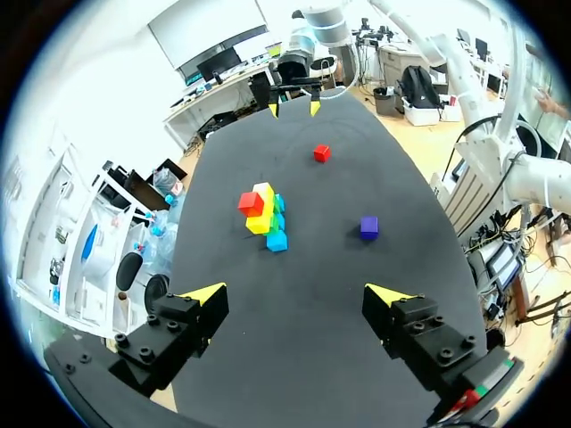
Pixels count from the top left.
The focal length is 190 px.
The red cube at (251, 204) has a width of forty-one millimetres.
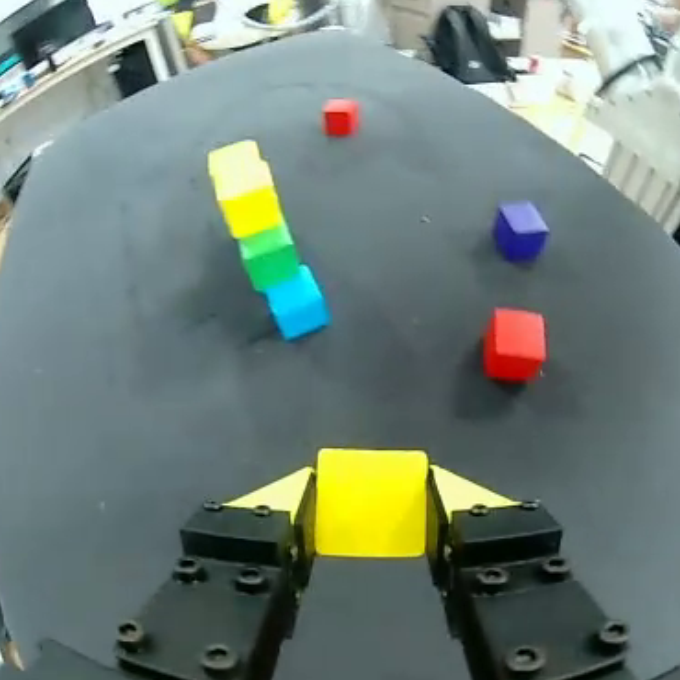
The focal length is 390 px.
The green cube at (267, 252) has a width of thirty-one millimetres.
